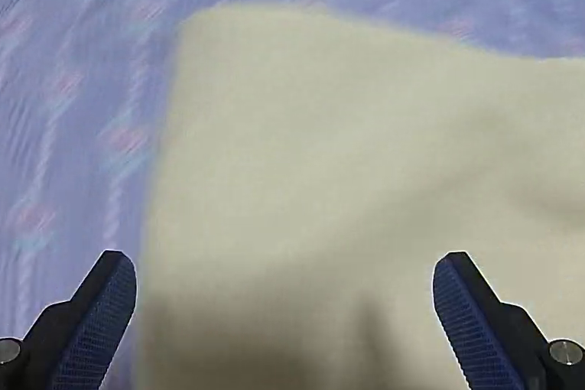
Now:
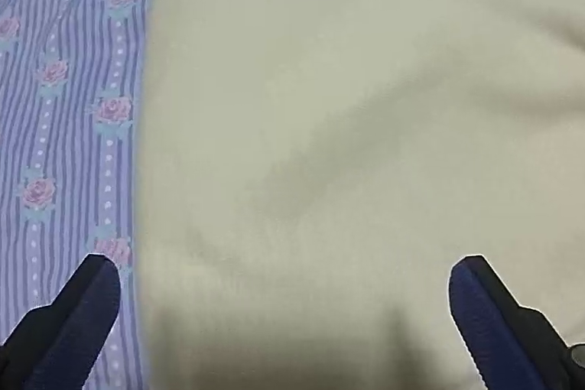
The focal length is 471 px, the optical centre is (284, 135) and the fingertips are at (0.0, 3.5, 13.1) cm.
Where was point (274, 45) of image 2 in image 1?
[313, 107]
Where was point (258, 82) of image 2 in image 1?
[292, 148]
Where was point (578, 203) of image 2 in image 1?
out of view
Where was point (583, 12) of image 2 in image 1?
out of view
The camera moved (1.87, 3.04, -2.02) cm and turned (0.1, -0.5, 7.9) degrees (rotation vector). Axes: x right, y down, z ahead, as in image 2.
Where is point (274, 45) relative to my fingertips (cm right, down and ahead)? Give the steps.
In image 1: (313, 107)
Lens distortion: small
With the camera's turn undone = (313, 107) rotated by (-0.1, 0.5, -7.9) degrees = (313, 104)
Shift in y = 104 - 45 = 59 px
Pixels from centre = 104 - 135 = -31 px
Depth = (focal length * move down - pixels from centre * move ahead) / shift = (471 * 3.04 - (-31) * (-2.02)) / 59 = (1431.84 - 62.62) / 59 = 1369.22 / 59 = 23.2 cm
Right of the camera = (x - centre x) * depth / focal length = (274 - 284) * 23.2 / 471 = -0.5 cm
Down from the camera = (y - centre y) * depth / focal length = (45 - 135) * 23.2 / 471 = -4.4 cm
Offset = (right, down, depth) - fingertips = (-0.5, -4.4, 23.2) - (0.0, 3.5, 13.1) = (-0.5, -7.9, 10.1) cm
Between the fingers? no
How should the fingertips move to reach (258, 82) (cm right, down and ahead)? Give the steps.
In image 1: (292, 148)
Lens distortion: small
With the camera's turn undone = (292, 148) rotated by (-0.1, 0.5, -7.9) degrees = (298, 147)
Shift in y = 147 - 82 = 65 px
Pixels from centre = 147 - 135 = 12 px
Depth = (focal length * move down - pixels from centre * move ahead) / shift = (471 * 3.04 - 12 * (-2.02)) / 65 = (1431.84 - (-24.24)) / 65 = 1456.08 / 65 = 22.4 cm
Right of the camera = (x - centre x) * depth / focal length = (258 - 284) * 22.4 / 471 = -1.2 cm
Down from the camera = (y - centre y) * depth / focal length = (82 - 135) * 22.4 / 471 = -2.5 cm
Offset = (right, down, depth) - fingertips = (-1.2, -2.5, 22.4) - (0.0, 3.5, 13.1) = (-1.2, -6.0, 9.3) cm
Between the fingers? no
